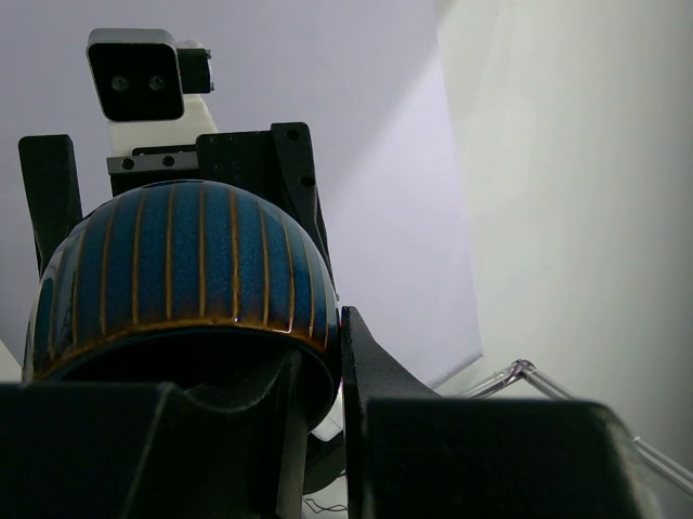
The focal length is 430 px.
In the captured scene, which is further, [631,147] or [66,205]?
[631,147]

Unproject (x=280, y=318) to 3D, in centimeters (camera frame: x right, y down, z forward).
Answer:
(-1.6, 1.4, 10.6)

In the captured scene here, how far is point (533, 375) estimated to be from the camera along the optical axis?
3.445ft

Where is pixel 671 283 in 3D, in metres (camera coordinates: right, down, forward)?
(1.091, 0.072, 1.398)

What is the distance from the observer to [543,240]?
113.2cm

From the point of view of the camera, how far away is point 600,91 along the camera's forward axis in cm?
104.6

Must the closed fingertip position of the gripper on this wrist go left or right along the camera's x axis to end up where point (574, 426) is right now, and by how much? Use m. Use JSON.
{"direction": "right", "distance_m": 0.024}

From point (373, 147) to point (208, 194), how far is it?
2.422 ft

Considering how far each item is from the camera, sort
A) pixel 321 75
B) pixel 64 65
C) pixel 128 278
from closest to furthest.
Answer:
pixel 128 278 < pixel 64 65 < pixel 321 75

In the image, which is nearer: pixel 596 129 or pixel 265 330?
pixel 265 330

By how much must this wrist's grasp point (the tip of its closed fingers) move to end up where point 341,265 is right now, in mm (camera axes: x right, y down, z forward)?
(-1, -11, 724)

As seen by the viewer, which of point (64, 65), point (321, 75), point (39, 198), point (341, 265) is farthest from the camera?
point (341, 265)

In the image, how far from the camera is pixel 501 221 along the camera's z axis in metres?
1.06

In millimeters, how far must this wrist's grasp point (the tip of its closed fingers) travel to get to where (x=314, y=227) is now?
57

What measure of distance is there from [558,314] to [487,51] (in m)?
0.77

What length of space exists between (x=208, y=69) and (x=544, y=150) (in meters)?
1.00

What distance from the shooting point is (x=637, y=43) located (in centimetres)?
104.1

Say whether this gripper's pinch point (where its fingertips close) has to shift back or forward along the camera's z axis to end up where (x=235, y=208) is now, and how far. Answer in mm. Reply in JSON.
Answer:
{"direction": "back", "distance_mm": 31}

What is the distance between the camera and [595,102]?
105.0 centimetres

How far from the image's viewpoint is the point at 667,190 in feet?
4.09

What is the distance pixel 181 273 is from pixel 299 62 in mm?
715

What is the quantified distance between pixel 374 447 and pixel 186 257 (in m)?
0.09

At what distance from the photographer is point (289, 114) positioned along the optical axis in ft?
2.44

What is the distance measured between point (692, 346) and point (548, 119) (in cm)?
117.5

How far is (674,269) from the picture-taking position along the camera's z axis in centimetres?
137.7

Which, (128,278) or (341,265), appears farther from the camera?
(341,265)

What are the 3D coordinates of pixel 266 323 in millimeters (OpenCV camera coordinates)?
(-19, 15, 104)
